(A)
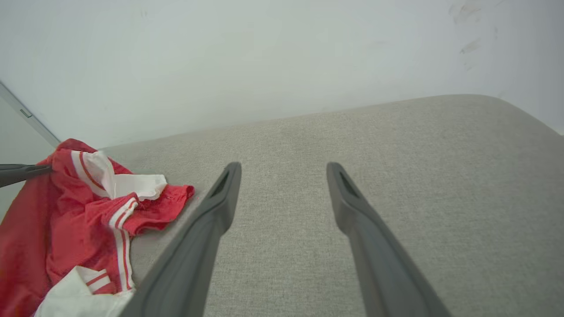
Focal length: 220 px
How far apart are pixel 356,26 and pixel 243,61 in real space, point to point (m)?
0.286 m
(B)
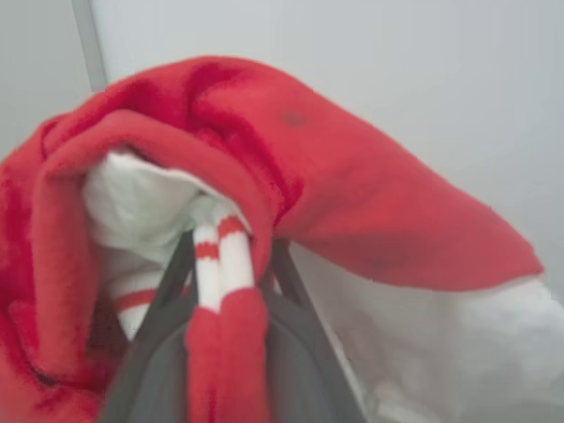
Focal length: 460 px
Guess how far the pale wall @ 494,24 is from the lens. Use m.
0.429 m
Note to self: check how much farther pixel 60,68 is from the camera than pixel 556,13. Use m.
0.106 m
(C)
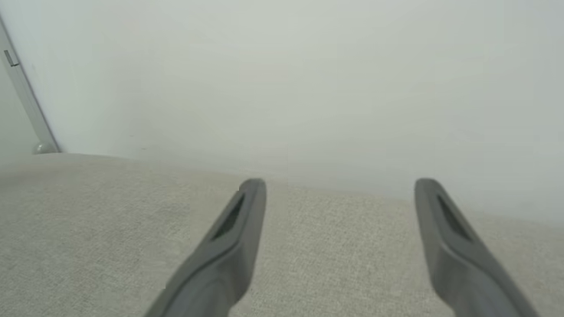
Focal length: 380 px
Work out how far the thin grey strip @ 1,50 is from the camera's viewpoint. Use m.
0.887 m
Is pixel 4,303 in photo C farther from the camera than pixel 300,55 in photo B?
nope
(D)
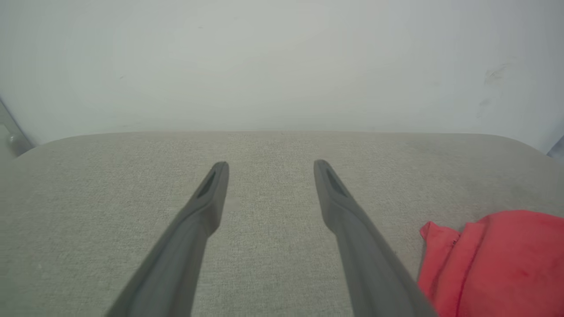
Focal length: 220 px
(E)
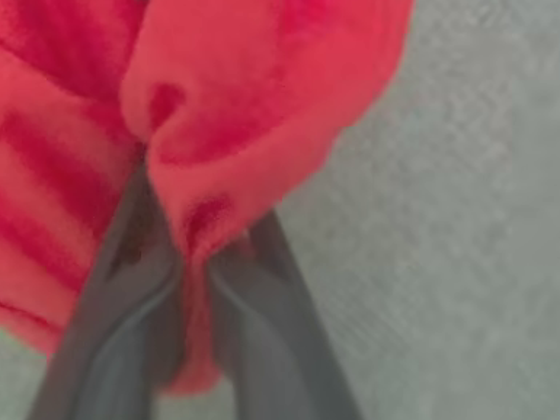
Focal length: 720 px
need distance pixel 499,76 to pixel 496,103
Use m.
0.007 m
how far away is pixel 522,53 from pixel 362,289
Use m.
0.070 m
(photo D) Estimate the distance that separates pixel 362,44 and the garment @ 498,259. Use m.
0.507 m
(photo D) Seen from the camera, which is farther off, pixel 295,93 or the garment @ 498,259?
pixel 295,93
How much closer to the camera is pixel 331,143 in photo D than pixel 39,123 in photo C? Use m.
0.569 m
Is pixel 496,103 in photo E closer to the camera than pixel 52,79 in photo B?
yep
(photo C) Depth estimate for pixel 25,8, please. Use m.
0.833 m
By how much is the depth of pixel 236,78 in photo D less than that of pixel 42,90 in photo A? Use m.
0.136 m
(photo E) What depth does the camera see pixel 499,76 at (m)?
0.173 m
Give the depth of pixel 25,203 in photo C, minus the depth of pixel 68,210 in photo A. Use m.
0.203 m
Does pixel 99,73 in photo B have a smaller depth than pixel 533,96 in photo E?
nope
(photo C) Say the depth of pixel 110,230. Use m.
0.395 m
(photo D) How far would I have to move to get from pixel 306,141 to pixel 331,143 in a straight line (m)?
0.047 m
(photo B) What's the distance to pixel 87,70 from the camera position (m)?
0.557 m
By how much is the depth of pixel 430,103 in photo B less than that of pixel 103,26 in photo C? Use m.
0.266 m
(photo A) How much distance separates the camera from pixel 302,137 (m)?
0.366 m
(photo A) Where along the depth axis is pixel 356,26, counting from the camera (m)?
0.486 m
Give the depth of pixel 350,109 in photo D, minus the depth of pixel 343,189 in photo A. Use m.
0.544 m
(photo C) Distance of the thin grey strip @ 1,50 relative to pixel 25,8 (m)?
0.123 m
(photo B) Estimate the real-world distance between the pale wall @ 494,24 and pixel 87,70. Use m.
0.463 m
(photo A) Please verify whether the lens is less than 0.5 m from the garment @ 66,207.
yep
